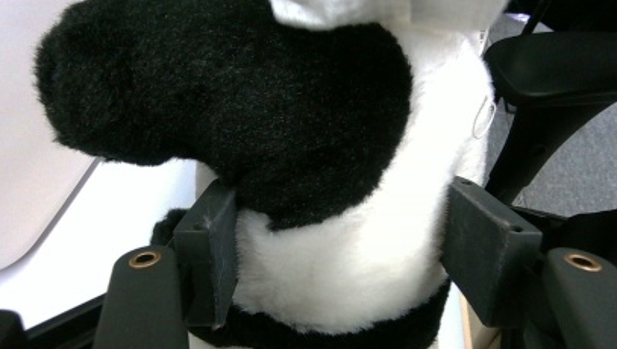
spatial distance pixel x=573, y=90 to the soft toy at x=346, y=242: 33.3 cm
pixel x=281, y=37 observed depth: 9.8 cm
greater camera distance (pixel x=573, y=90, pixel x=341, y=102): pixel x=573, y=90
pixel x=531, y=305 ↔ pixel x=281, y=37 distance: 9.3 cm
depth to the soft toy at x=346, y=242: 11.0 cm
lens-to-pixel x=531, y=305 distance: 6.9 cm
